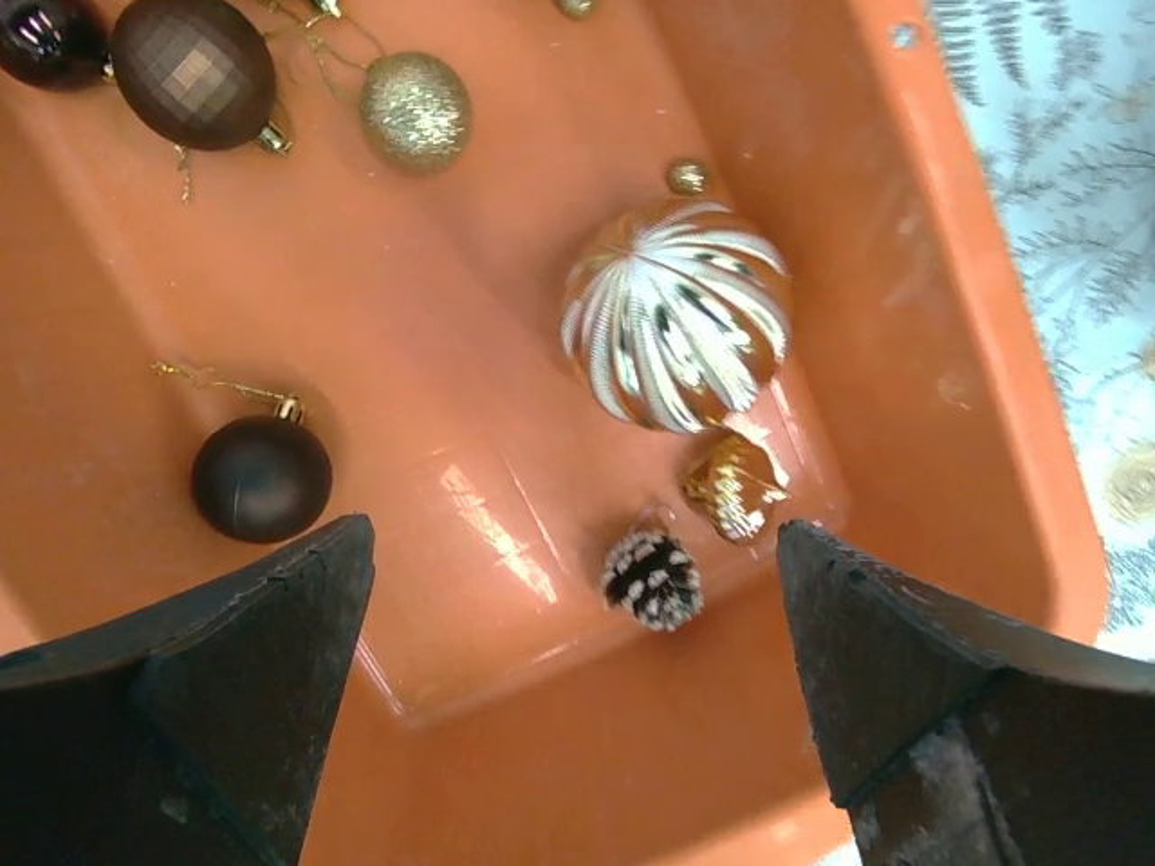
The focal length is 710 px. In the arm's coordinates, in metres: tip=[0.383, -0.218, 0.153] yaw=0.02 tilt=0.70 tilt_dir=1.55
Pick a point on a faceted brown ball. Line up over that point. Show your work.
Faceted brown ball: pixel (194, 69)
Spot straight below the gripper: (562, 432)
Error right in the picture ≈ -0.115 m
Error up in the picture ≈ 0.119 m
Picture right, in the arm's axes = (cos(yaw), sin(yaw)) = (cos(0.02), sin(0.02)) = (1.000, 0.020)
Picture up, in the arm's axes = (-sin(yaw), cos(yaw)) = (-0.020, 1.000)
Move = error right × picture right + error up × picture up = -0.115 × (1.000, 0.020) + 0.119 × (-0.020, 1.000) = (-0.117, 0.117) m
New position = tip + move = (0.383, -0.218) + (-0.117, 0.117) = (0.266, -0.101) m
Distance to move = √((-0.117)² + 0.117²) = 0.165 m
Lined up before moving (within 0.02 m)? 0.165 ≥ 0.02, so no
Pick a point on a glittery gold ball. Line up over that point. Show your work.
Glittery gold ball: pixel (415, 110)
Spot straight below the gripper: (562, 432)
Error right in the picture ≈ -0.049 m
Error up in the picture ≈ 0.111 m
Picture right, in the arm's axes = (cos(yaw), sin(yaw)) = (cos(0.02), sin(0.02)) = (1.000, 0.020)
Picture up, in the arm's axes = (-sin(yaw), cos(yaw)) = (-0.020, 1.000)
Move = error right × picture right + error up × picture up = -0.049 × (1.000, 0.020) + 0.111 × (-0.020, 1.000) = (-0.051, 0.110) m
New position = tip + move = (0.383, -0.218) + (-0.051, 0.110) = (0.332, -0.108) m
Distance to move = √((-0.051)² + 0.110²) = 0.121 m
Lined up before moving (within 0.02 m)? 0.121 ≥ 0.02, so no
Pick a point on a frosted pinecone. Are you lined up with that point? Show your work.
Frosted pinecone: pixel (650, 576)
Spot straight below the gripper: (562, 432)
Error right in the picture ≈ 0.033 m
Error up in the picture ≈ -0.050 m
Picture right, in the arm's axes = (cos(yaw), sin(yaw)) = (cos(0.02), sin(0.02)) = (1.000, 0.020)
Picture up, in the arm's axes = (-sin(yaw), cos(yaw)) = (-0.020, 1.000)
Move = error right × picture right + error up × picture up = 0.033 × (1.000, 0.020) + (-0.050) × (-0.020, 1.000) = (0.034, -0.049) m
New position = tip + move = (0.383, -0.218) + (0.034, -0.049) = (0.417, -0.267) m
Distance to move = √(0.034² + (-0.049)²) = 0.060 m
Lined up (within 0.02 m)? 0.060 ≥ 0.02, so no
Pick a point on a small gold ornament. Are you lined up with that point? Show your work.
Small gold ornament: pixel (735, 484)
Spot straight below the gripper: (562, 432)
Error right in the picture ≈ 0.064 m
Error up in the picture ≈ -0.014 m
Picture right, in the arm's axes = (cos(yaw), sin(yaw)) = (cos(0.02), sin(0.02)) = (1.000, 0.020)
Picture up, in the arm's axes = (-sin(yaw), cos(yaw)) = (-0.020, 1.000)
Move = error right × picture right + error up × picture up = 0.064 × (1.000, 0.020) + (-0.014) × (-0.020, 1.000) = (0.064, -0.013) m
New position = tip + move = (0.383, -0.218) + (0.064, -0.013) = (0.447, -0.231) m
Distance to move = √(0.064² + (-0.013)²) = 0.065 m
Lined up (within 0.02 m)? 0.065 ≥ 0.02, so no
